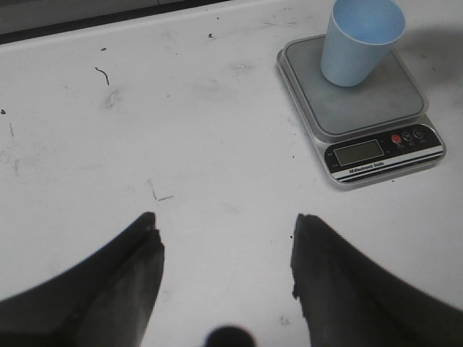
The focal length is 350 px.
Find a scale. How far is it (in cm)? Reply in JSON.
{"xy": [372, 131], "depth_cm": 41.2}
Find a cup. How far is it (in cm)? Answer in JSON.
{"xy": [365, 28], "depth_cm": 39.9}
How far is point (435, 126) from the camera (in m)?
0.449
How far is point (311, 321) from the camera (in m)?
0.104
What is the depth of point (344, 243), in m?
0.098
